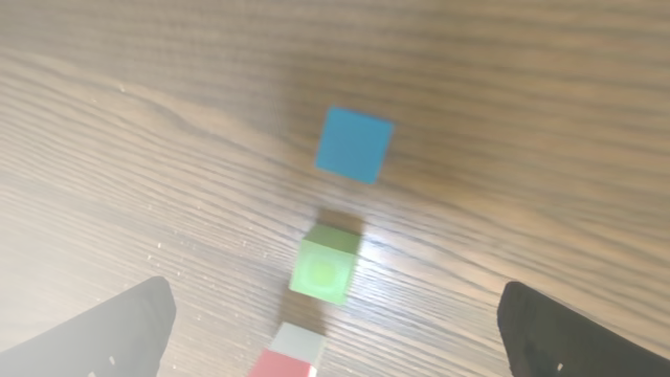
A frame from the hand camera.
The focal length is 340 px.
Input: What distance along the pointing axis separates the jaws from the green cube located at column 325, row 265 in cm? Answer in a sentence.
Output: I'd say 5 cm.
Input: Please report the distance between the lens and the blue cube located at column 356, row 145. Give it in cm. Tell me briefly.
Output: Around 14 cm.
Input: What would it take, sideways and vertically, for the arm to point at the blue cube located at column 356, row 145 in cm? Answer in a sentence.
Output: I'd say 1 cm to the right and 2 cm up.
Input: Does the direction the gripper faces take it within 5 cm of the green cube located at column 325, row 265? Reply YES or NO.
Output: YES
